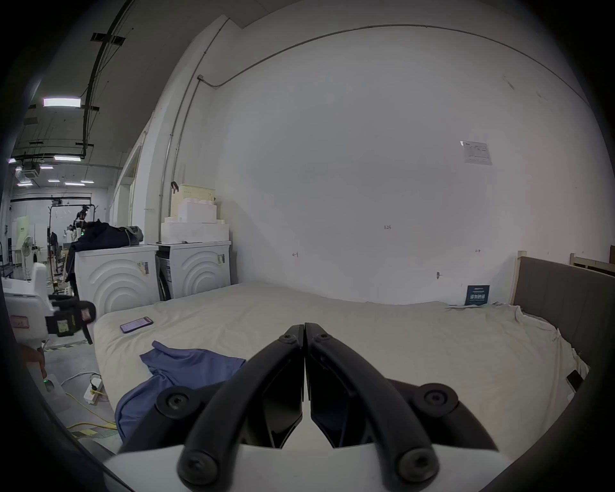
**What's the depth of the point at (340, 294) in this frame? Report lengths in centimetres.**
About 119.6 cm.

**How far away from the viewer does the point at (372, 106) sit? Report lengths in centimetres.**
The depth is 101.3 cm.

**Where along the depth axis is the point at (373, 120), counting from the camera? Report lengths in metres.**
It's about 1.021 m away.

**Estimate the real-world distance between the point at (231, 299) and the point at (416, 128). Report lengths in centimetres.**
approx 162.6 cm

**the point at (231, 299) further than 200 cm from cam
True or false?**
False.

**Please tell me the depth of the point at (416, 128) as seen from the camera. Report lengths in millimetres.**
The point at (416, 128) sits about 901 mm away.

